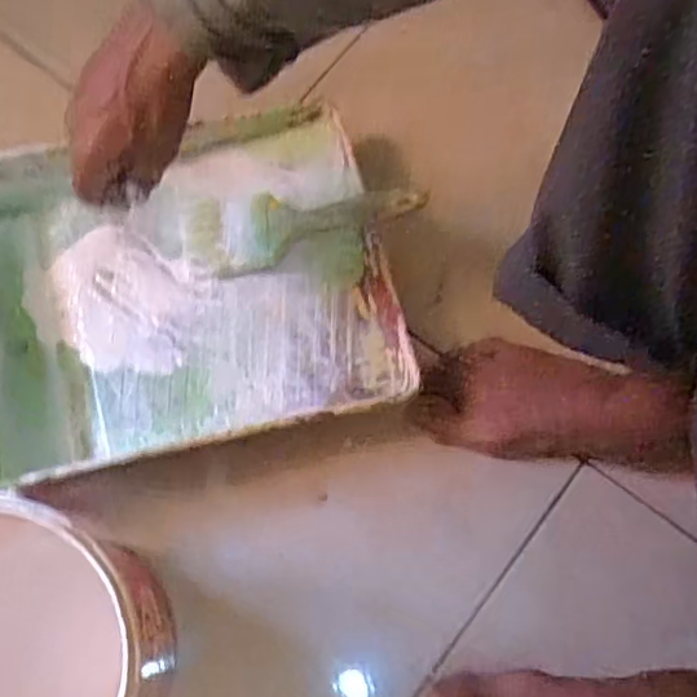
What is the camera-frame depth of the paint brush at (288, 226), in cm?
59.6
